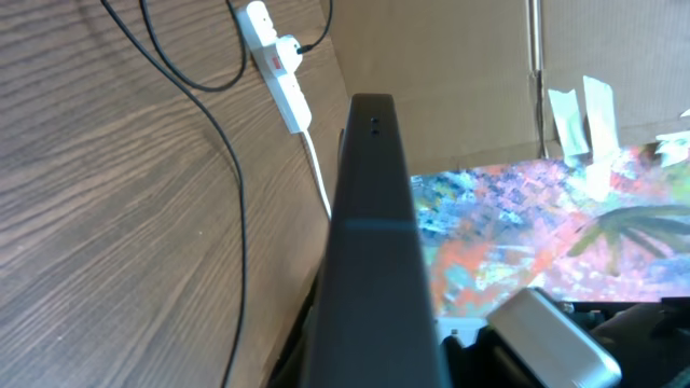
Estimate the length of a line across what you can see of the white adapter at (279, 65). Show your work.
True size ≈ 6.6 cm
Opposite edges: (262, 74), (301, 55)
Apparent size = √((301 − 262)² + (74 − 55)²) = 43 px
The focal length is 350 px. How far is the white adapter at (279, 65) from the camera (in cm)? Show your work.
Depth = focal length × true size ÷ apparent size = 350 × 6.6 ÷ 43 = 53.7 cm
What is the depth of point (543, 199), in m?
0.938
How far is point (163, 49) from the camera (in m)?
0.374
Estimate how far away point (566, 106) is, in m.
0.787
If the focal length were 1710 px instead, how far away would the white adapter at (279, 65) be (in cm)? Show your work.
Depth = focal length × true size ÷ apparent size = 1710 × 6.6 ÷ 43 = 262.5 cm
